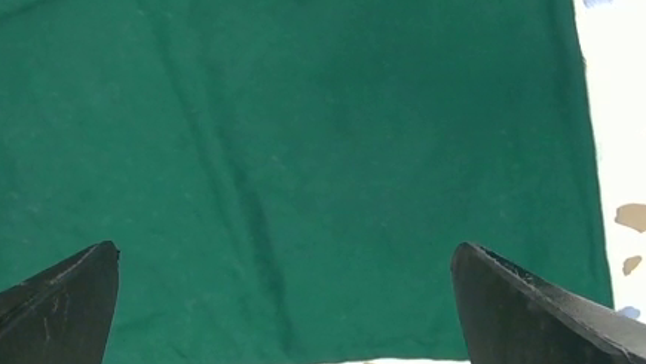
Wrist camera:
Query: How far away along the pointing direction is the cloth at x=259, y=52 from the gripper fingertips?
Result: roughly 141 mm
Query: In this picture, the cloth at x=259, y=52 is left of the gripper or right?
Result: left
